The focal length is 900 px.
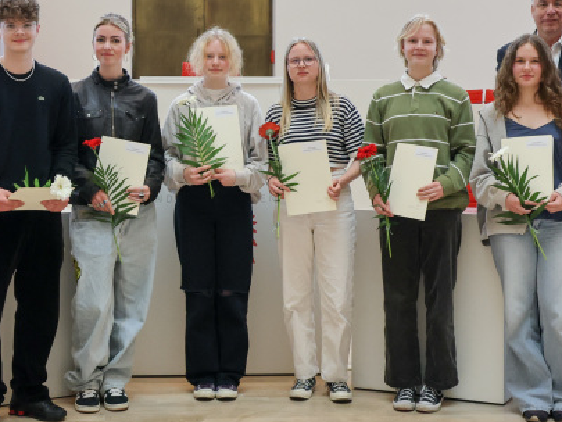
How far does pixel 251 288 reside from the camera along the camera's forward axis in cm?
419

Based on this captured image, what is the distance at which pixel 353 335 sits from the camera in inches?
154

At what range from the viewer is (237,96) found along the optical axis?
3831 mm

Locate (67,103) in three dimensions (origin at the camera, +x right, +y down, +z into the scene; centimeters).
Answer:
(-82, -41, 342)

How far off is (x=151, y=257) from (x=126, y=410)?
62 centimetres

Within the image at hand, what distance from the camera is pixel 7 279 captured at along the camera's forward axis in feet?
11.0

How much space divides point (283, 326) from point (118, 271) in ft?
2.89

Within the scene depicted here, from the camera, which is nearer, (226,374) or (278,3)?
(226,374)

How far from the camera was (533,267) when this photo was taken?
3.51 metres

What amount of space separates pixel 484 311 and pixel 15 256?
1.85 m

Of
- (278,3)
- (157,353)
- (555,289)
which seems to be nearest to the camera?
(555,289)

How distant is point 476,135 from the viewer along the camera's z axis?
3623 millimetres

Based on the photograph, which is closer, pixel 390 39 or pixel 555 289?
pixel 555 289

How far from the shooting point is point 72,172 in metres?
3.47

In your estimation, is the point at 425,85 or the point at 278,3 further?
the point at 278,3

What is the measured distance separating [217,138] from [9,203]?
0.89 meters

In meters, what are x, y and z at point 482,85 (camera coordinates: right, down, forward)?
(1.81, -1.13, 8.06)

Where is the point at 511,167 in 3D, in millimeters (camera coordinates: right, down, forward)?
(862, -164, 3362)

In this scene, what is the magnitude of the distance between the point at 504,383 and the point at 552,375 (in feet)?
0.74

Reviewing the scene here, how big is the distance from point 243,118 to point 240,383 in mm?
1187

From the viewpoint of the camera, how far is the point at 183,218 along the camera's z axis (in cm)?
375

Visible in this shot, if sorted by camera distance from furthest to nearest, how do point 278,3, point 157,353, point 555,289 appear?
1. point 278,3
2. point 157,353
3. point 555,289

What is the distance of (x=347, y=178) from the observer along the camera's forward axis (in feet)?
11.9
